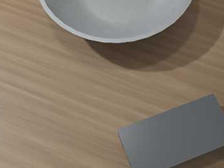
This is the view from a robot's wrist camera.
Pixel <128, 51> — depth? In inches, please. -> 9.5 inches.
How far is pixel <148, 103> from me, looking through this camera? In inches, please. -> 8.8 inches.
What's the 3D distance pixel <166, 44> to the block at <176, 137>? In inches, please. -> 3.1 inches.
